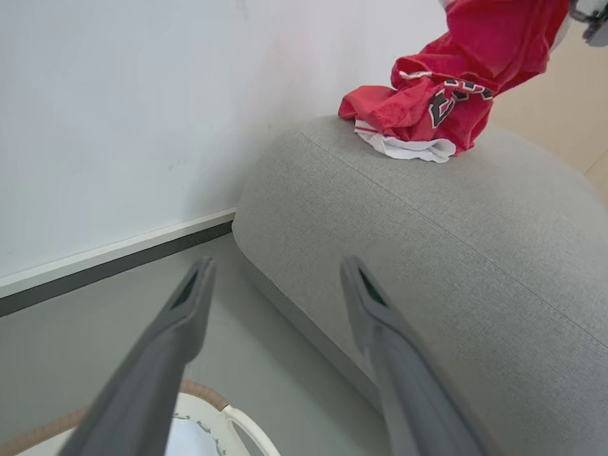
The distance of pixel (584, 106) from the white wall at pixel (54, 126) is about 145.2 centimeters.
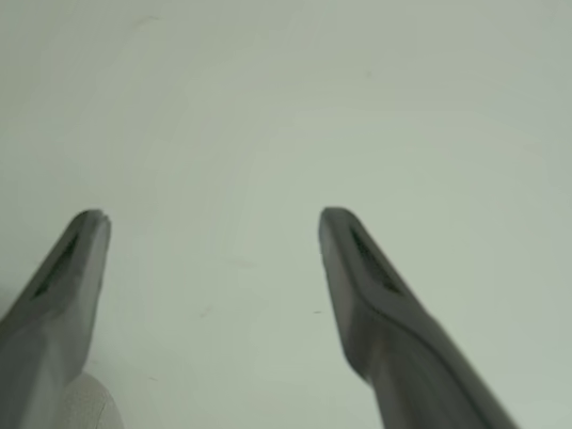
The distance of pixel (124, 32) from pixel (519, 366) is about 73.9 centimeters.
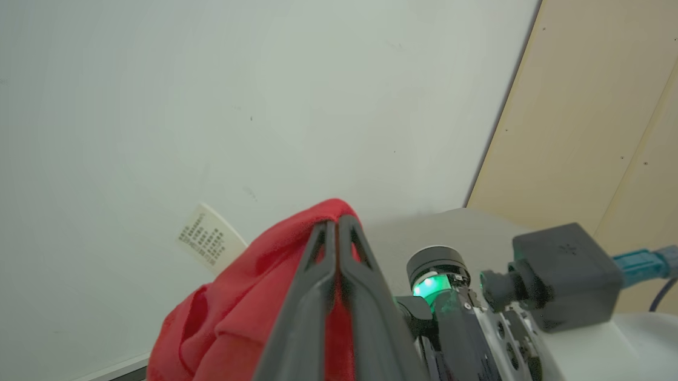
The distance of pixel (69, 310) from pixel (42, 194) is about 21.8 centimeters.
